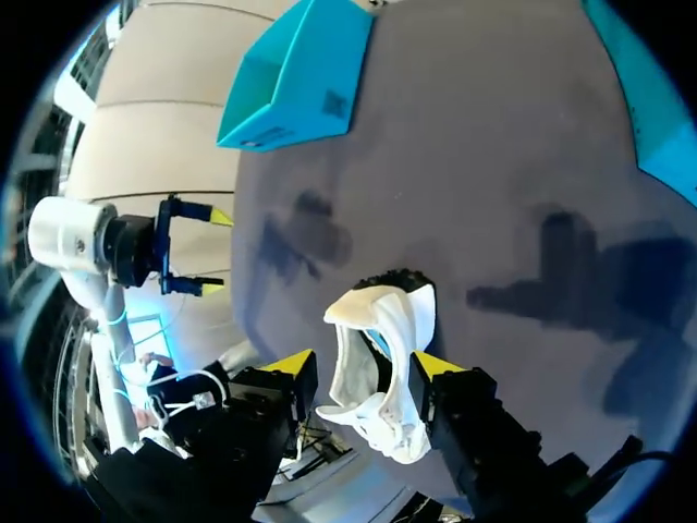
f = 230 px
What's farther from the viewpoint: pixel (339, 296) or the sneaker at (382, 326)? pixel (339, 296)
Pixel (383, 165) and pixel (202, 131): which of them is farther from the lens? pixel (202, 131)
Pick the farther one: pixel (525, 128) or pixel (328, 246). pixel (328, 246)
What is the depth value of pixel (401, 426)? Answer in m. 0.200
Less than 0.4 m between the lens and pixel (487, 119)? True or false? true
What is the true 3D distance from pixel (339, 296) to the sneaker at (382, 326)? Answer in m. 0.182
